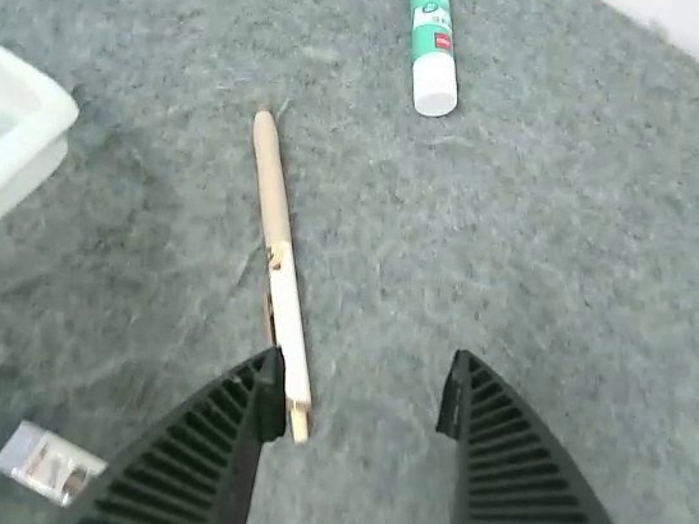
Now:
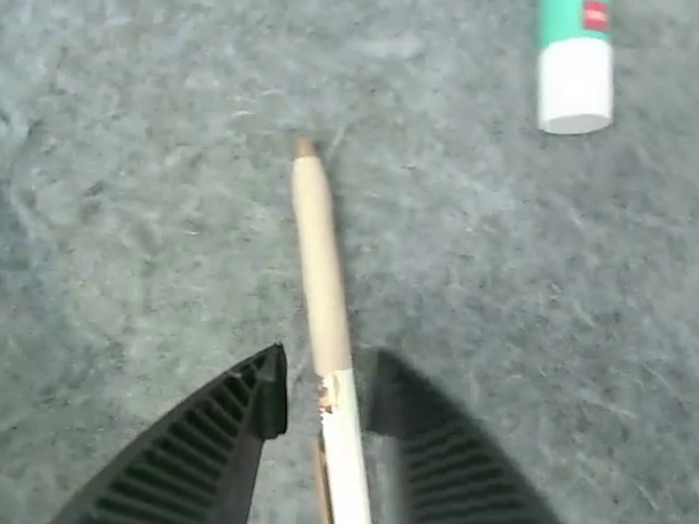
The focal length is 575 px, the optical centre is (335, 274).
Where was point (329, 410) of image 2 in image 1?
[275, 269]
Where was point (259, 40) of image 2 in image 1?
[234, 50]
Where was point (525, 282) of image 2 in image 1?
[410, 202]
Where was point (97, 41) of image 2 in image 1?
[127, 42]
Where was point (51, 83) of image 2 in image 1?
[92, 65]
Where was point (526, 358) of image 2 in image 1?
[412, 249]
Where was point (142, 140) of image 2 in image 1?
[151, 101]
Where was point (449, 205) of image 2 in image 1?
[358, 152]
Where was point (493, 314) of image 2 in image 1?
[389, 221]
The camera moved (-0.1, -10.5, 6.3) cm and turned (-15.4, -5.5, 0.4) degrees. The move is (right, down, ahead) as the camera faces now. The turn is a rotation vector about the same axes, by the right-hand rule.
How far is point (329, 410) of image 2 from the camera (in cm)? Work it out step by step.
Match in image 1: (275, 269)
Lens distortion: small
Without the rotation = (275, 269) rotated by (15.4, 5.5, -0.4) degrees = (329, 111)
Parallax in y = 111 - 410 = -299 px
Pixels from centre = 111 - 274 = -163 px
Depth = (focal length * move down - pixels from centre * move ahead) / parallax = (575 * (-10.5) - (-163) * 6.3) / (-299) = (-6037.5 - (-1026.9)) / (-299) = -5010.6 / (-299) = 16.8 cm
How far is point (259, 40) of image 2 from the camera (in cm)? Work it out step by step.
Match in image 1: (234, 50)
Lens distortion: small
Without the rotation = (234, 50) rotated by (15.4, 5.5, -0.4) degrees = (277, -149)
Parallax in y = -149 - 40 = -189 px
Pixels from centre = -149 - 274 = -423 px
Depth = (focal length * move down - pixels from centre * move ahead) / parallax = (575 * (-10.5) - (-423) * 6.3) / (-189) = (-6037.5 - (-2664.9)) / (-189) = -3372.6 / (-189) = 17.8 cm
